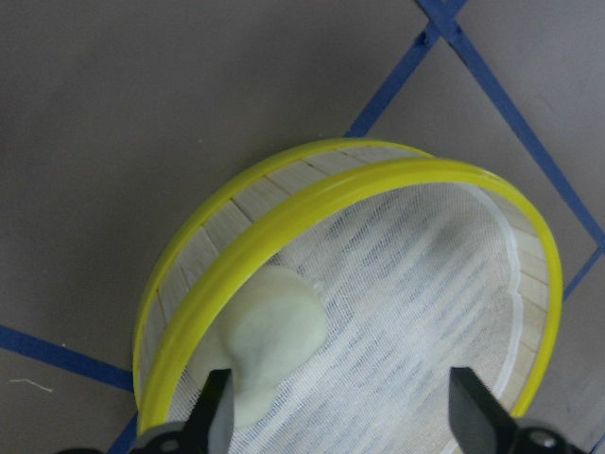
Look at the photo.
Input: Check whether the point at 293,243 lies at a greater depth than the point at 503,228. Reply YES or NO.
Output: NO
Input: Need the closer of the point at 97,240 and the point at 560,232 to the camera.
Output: the point at 97,240
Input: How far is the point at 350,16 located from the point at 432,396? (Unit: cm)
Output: 22.3cm
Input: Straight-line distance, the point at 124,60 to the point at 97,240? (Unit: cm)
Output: 7.6cm
